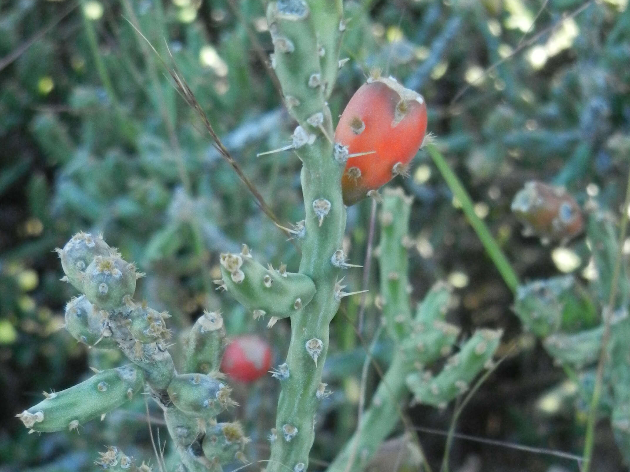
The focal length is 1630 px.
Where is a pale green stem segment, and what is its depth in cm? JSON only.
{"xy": [322, 185], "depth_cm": 24.9}
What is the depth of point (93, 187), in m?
0.437
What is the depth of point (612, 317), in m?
0.366
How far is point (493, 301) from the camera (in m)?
0.468
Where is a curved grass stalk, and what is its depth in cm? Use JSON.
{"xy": [620, 263], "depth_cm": 35.4}
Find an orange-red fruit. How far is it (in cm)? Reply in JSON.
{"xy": [380, 135], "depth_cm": 25.0}
